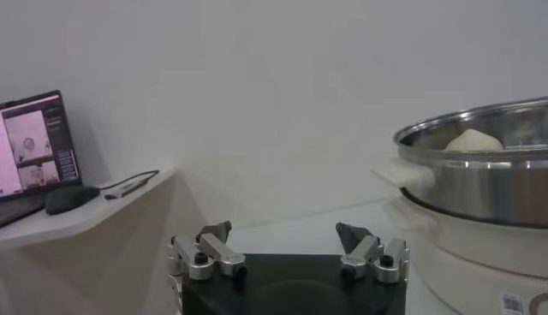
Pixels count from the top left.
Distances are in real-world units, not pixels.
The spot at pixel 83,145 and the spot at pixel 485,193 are 35 inches apart.
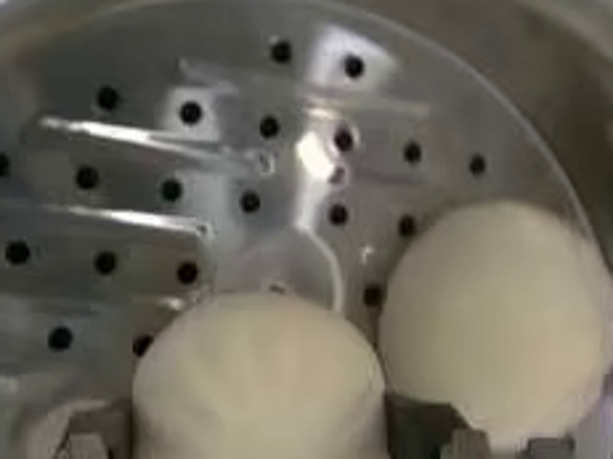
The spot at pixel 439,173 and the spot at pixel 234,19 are 3 inches apart.
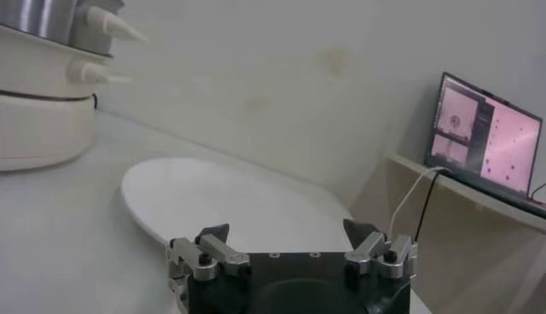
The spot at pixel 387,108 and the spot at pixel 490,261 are 26 inches apart.
